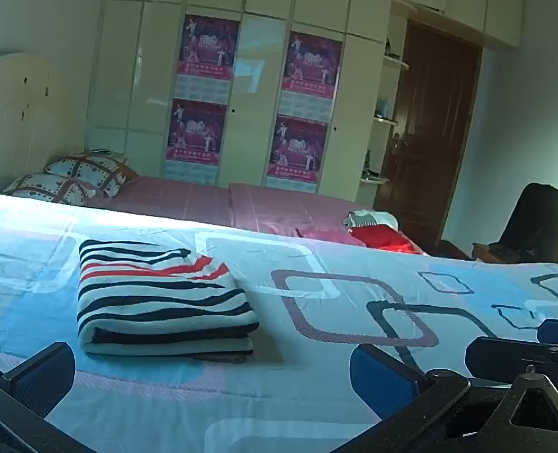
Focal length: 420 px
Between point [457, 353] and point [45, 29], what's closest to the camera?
Point [457, 353]

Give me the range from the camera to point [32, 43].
1.67 metres

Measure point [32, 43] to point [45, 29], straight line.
0.16 metres

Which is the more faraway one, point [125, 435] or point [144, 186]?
Point [144, 186]

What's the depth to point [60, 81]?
2.02 metres

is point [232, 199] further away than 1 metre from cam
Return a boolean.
True

